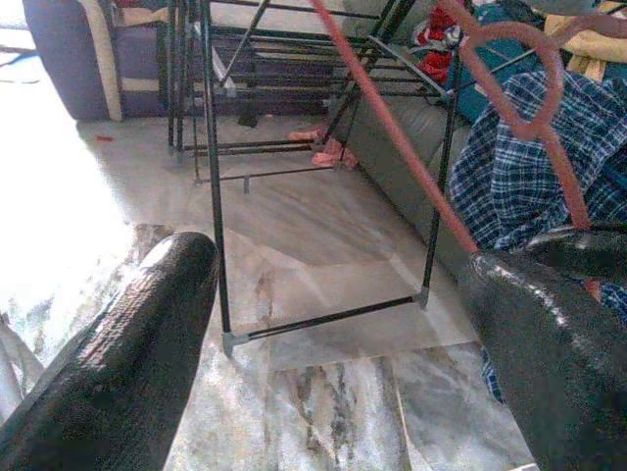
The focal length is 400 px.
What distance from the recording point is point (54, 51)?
3.958 ft

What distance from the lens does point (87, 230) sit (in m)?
1.062

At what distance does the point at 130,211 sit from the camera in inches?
45.02

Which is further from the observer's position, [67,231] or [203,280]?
[67,231]

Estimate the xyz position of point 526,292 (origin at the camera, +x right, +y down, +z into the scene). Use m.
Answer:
(0.041, 0.011, 0.078)

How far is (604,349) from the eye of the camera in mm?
62

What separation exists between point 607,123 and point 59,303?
1049mm

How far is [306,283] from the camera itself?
108.4cm

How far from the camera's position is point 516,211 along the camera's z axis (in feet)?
1.803

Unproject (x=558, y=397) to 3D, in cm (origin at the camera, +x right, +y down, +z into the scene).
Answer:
(4.1, 2.7, 6.7)

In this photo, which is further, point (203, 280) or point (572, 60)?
point (572, 60)

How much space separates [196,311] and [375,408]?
2.896 feet

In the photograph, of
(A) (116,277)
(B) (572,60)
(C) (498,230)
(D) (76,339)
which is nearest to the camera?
(D) (76,339)

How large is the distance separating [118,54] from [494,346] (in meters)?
1.495

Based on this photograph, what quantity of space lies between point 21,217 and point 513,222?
3.827 ft

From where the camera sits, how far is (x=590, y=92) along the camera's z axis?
1.444 feet

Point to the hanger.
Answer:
[393, 127]

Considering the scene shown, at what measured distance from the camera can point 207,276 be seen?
91 millimetres

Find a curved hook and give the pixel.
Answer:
[529,79]
